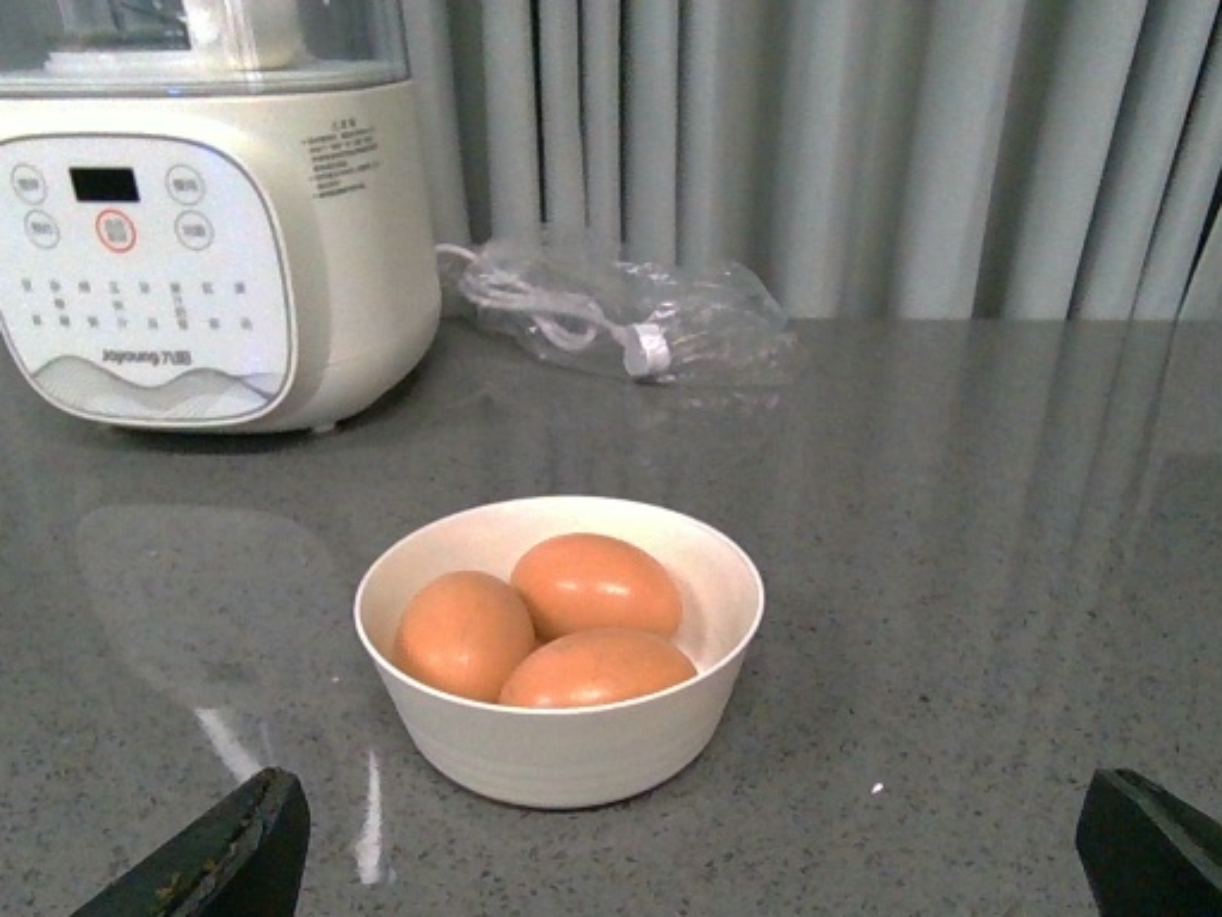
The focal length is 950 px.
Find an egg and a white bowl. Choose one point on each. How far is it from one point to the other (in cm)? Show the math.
Egg: pixel (588, 667), depth ≈ 24.8 cm
White bowl: pixel (593, 755), depth ≈ 24.0 cm
Difference in the image plane ≈ 2.2 cm
Depth difference = 24.8 − 24.0 = 0.8 cm
Distance = √(difference in the image plane² + depth difference²) = √(2.2² + 0.8²) = 2.3 cm
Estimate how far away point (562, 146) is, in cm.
63.3
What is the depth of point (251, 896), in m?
0.09
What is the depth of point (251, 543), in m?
0.40
